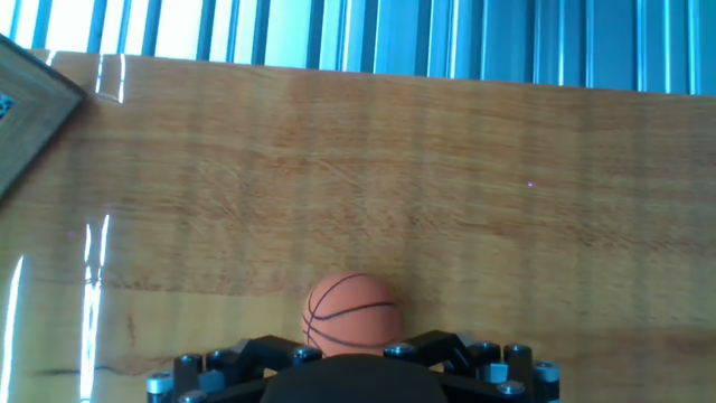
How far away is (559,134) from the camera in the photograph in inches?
14.38

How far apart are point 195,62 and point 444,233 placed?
21.8cm

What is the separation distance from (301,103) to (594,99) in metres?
0.213

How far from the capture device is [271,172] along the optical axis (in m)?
0.358

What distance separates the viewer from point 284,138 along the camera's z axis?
0.361 metres

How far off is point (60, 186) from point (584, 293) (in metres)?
0.369

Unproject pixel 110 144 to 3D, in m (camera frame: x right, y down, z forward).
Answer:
(-0.177, -0.037, 0.358)

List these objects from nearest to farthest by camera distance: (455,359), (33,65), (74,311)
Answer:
1. (455,359)
2. (33,65)
3. (74,311)

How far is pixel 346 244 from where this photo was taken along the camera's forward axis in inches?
13.82

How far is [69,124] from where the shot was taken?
358mm

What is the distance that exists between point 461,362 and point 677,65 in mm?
338

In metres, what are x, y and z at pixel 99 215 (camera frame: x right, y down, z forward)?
(-0.181, 0.013, 0.350)

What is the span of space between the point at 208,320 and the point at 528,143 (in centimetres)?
25.5

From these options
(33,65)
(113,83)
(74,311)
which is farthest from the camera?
(113,83)

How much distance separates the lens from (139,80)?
36.5 cm

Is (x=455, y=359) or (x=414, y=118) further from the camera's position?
(x=414, y=118)

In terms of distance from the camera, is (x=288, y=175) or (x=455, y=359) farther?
(x=288, y=175)

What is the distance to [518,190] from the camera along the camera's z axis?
359 millimetres

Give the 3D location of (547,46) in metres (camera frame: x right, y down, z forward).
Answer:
(0.139, -0.112, 0.378)

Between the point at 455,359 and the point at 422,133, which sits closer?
the point at 455,359

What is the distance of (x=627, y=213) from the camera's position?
358 millimetres

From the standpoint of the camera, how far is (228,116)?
14.28 inches

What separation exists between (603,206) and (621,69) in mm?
105
